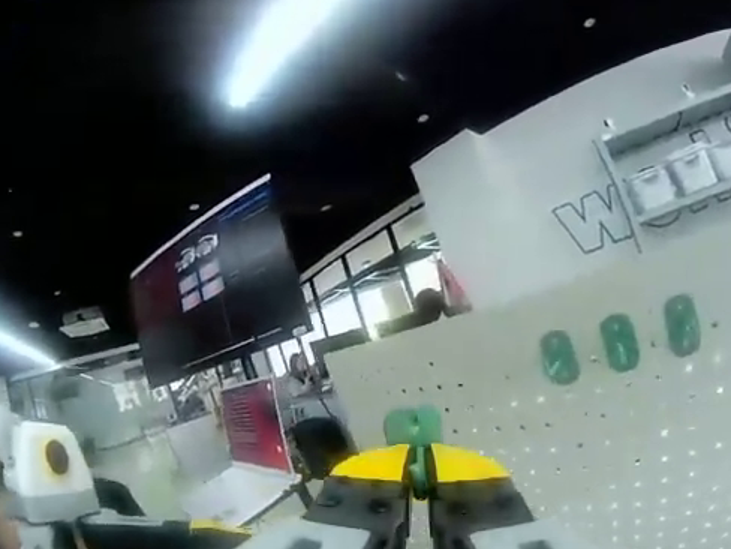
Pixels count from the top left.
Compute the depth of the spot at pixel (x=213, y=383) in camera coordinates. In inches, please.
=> 164.9
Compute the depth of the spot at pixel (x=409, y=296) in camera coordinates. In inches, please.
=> 167.3
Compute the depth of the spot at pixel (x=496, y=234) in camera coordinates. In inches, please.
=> 102.4
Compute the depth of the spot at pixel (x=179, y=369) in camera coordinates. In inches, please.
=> 27.8
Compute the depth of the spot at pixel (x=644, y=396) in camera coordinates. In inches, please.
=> 6.0
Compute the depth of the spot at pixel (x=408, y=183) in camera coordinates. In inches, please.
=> 143.7
